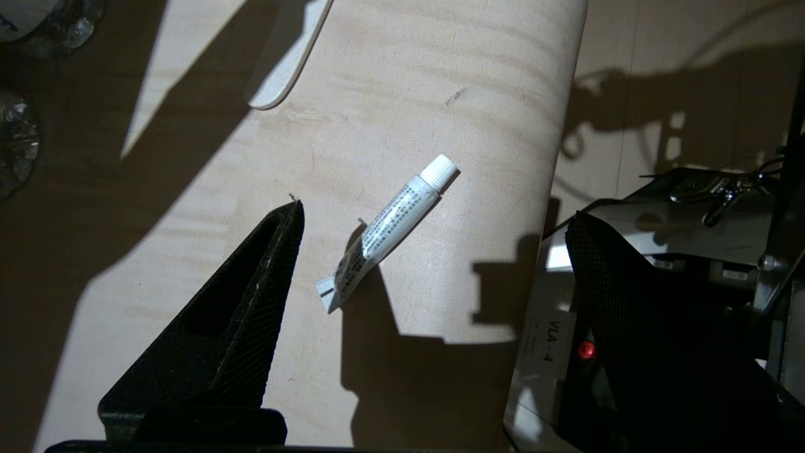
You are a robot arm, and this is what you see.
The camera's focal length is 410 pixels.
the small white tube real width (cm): 1.3
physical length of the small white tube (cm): 7.5
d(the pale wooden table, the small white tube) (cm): 6.2
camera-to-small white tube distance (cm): 16.0
